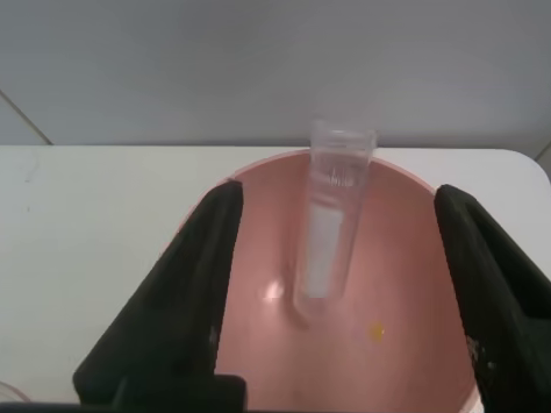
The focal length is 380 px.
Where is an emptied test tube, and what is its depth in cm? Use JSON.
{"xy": [338, 215], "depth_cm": 21.5}
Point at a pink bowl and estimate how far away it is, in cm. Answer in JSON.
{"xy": [377, 361], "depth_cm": 21.4}
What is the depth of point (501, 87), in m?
0.250
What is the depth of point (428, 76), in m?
0.240
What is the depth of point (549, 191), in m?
0.276
